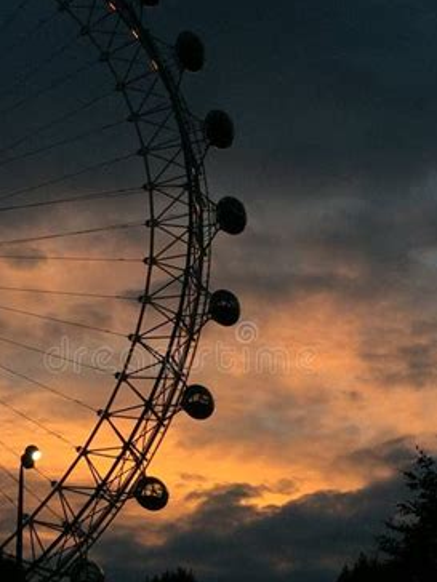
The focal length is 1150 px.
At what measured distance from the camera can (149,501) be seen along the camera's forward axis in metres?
31.4

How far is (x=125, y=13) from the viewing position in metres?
33.3

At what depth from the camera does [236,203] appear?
3394 centimetres

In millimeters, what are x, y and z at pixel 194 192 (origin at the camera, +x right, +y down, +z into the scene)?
(-701, -2859, 33703)

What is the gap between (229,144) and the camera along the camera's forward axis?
34.4 m

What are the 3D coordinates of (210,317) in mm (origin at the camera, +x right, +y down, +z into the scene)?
(-231, 761, 33196)

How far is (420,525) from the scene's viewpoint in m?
38.0

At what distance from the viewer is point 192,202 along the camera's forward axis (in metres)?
33.6

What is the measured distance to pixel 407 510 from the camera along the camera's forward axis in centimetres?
3868

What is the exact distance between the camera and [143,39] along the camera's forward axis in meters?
33.4

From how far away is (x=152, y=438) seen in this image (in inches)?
1242
